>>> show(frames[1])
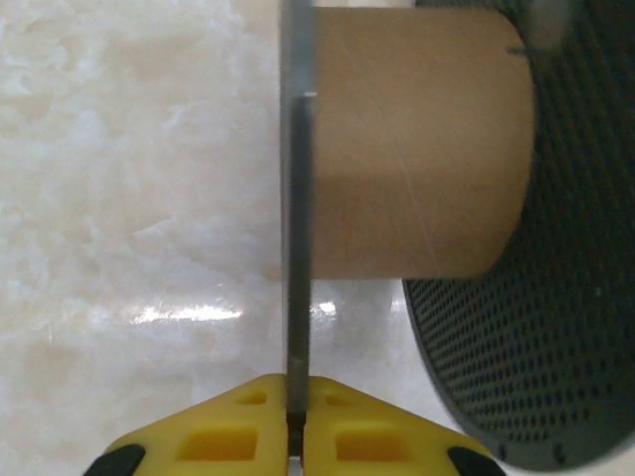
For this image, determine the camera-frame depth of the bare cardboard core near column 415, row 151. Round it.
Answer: 4 inches
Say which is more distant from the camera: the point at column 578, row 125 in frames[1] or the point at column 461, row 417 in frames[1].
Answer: The point at column 461, row 417 in frames[1]
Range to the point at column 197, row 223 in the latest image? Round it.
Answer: 10 inches
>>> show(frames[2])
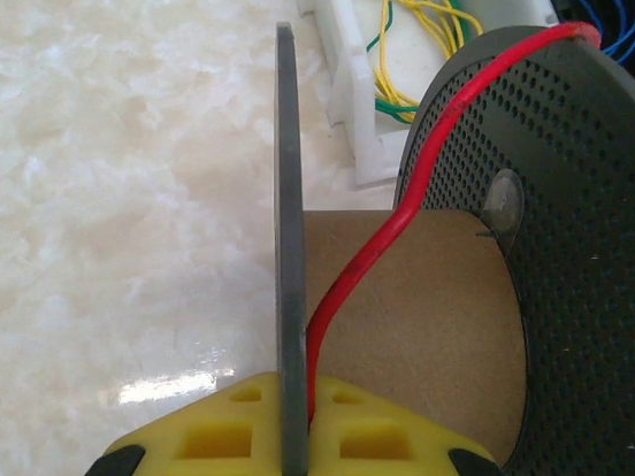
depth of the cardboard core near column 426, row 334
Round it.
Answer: 4 inches
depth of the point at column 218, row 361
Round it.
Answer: 11 inches
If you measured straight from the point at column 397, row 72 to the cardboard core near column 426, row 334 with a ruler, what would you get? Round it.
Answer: 10 inches
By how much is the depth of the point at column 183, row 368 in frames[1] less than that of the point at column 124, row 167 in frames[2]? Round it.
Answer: 2 inches
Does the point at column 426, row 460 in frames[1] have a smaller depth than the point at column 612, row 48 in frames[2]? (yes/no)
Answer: Yes
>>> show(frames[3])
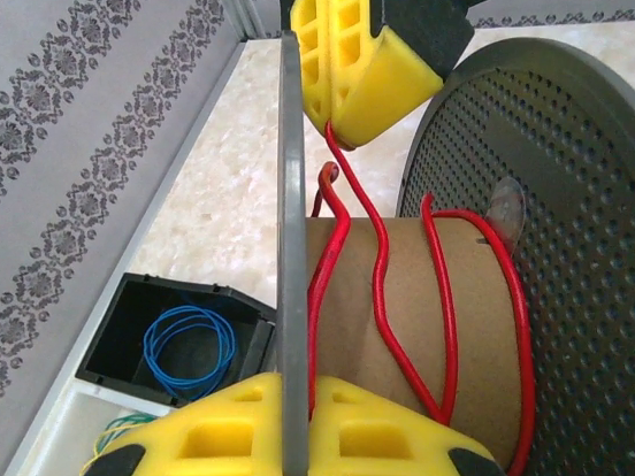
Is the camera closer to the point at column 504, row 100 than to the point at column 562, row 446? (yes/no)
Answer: No
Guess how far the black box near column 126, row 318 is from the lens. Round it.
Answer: 19 inches
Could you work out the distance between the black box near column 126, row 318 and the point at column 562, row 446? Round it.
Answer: 19 inches
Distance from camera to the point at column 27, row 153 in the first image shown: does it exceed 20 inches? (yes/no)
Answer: No
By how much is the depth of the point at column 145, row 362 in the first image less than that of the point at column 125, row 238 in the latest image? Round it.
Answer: 16 inches
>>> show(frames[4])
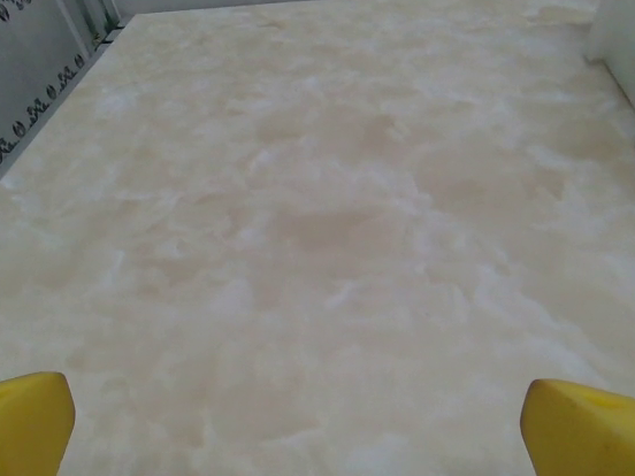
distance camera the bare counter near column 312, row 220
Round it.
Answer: 9 inches
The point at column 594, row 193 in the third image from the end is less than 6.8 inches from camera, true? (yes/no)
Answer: Yes
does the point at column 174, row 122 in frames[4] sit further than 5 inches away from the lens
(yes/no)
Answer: Yes
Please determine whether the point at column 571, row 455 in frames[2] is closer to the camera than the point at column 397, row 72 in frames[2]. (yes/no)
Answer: Yes
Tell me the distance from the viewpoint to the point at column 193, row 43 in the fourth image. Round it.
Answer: 15 inches
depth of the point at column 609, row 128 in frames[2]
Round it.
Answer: 3 inches
